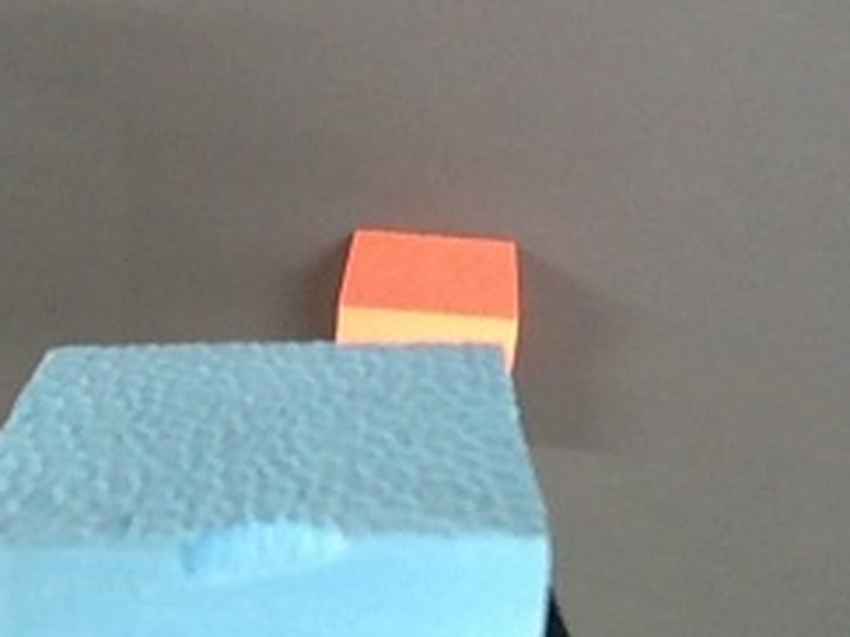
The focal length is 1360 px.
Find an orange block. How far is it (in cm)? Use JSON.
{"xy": [435, 295], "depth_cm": 46.7}
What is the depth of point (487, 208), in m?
0.50
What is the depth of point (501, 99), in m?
0.48
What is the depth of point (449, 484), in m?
0.14
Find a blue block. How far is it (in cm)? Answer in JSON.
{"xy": [253, 628], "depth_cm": 13.4}
